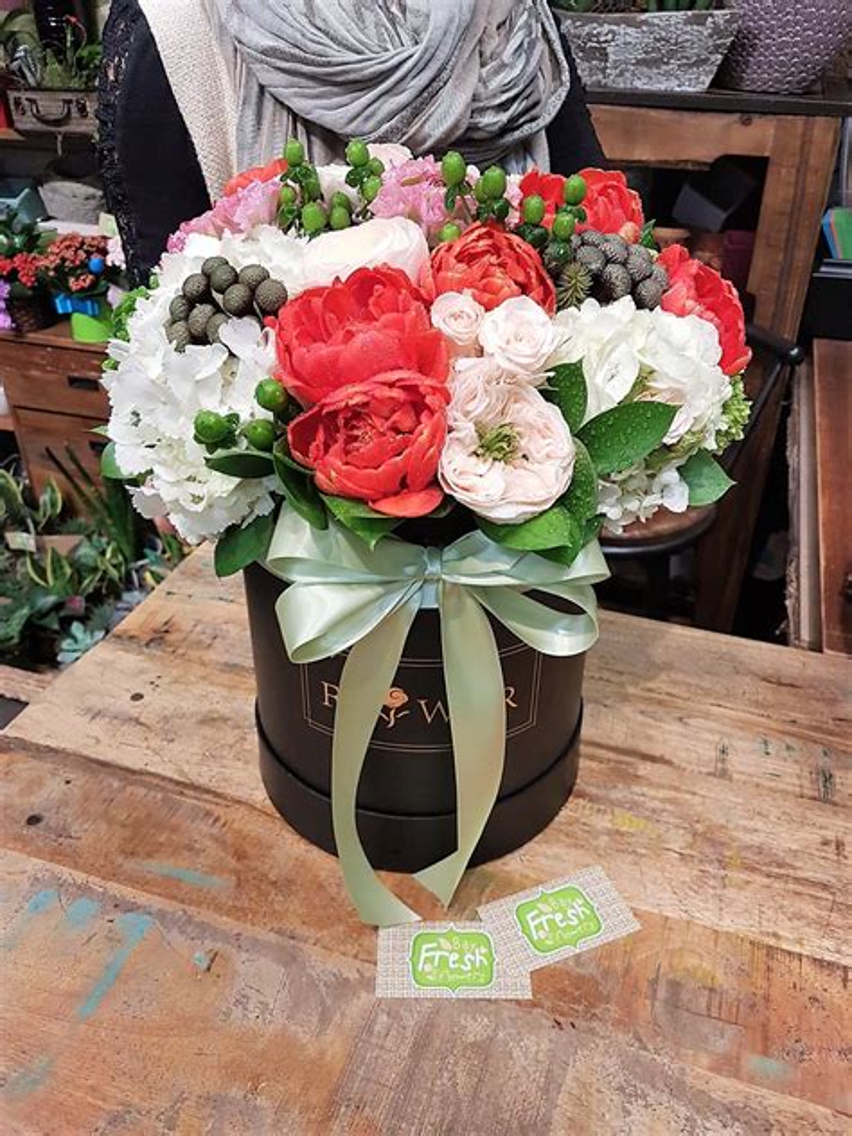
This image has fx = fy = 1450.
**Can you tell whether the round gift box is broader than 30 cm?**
No

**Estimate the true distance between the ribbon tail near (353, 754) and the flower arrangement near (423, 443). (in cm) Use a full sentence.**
The Euclidean distance from the ribbon tail near (353, 754) to the flower arrangement near (423, 443) measures 22.6 cm.

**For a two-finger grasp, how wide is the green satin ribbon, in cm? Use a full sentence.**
Width-wise, the green satin ribbon comes in at 17.8 cm.

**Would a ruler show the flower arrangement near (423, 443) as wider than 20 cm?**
Yes

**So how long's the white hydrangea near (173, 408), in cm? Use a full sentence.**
The true length of the white hydrangea near (173, 408), not its pixel size, is 16.4 cm.

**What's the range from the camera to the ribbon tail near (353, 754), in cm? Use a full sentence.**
The distance from the camera to the ribbon tail near (353, 754) is 90.8 cm.

